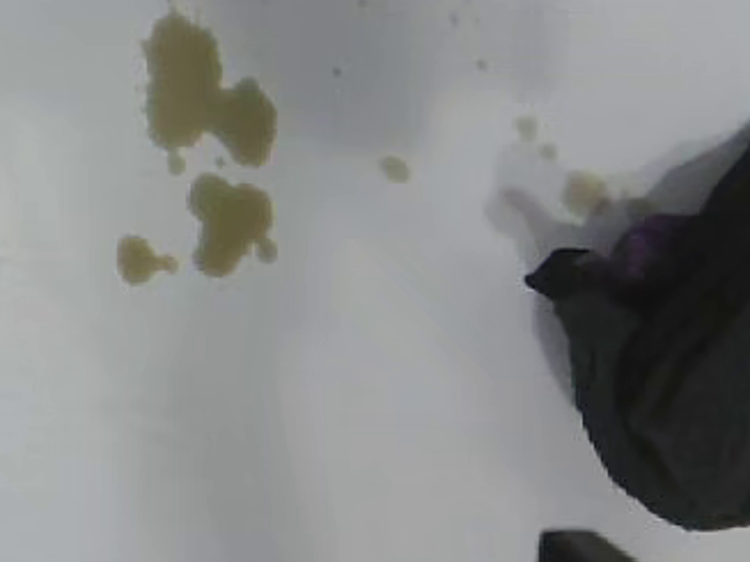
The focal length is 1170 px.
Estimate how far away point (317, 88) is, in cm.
33.2
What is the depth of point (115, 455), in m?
0.393
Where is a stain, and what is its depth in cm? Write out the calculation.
Position in the image: (237, 216)
Endpoints: (228, 182), (236, 266)
Apparent span = √((236 - 228)² + (266 - 182)²) = 84 px
Actual span ≈ 2.6 cm
Depth = focal length · actual span / apparent span = 1170 · 2.6 / 84 = 36.2 cm
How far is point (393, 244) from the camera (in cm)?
33.2
